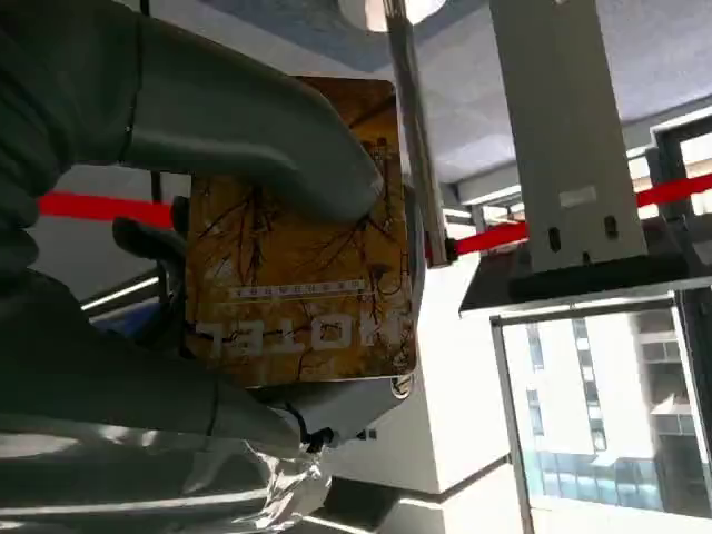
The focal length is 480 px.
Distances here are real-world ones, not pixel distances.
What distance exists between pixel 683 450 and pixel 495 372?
4.027 feet

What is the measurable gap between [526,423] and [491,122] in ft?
7.099

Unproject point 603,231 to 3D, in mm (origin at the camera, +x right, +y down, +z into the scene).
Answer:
(459, -65, 880)

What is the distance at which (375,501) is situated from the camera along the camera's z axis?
9.540 ft

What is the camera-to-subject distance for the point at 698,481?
2.783 metres

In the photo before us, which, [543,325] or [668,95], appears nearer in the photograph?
[668,95]

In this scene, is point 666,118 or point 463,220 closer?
point 666,118

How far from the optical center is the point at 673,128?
2890 millimetres

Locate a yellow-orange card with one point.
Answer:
(299, 261)

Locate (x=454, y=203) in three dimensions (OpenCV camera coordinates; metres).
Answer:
(0.736, -0.477, 3.580)

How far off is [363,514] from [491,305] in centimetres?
238.1

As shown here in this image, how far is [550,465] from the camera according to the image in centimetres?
334.3

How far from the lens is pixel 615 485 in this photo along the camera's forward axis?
3.068 m

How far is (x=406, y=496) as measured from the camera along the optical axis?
2.902 m

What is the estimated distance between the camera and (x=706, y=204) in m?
2.823

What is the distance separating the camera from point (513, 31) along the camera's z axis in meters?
1.014

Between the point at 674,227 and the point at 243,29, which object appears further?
the point at 243,29

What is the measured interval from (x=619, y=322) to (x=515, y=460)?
1242 mm
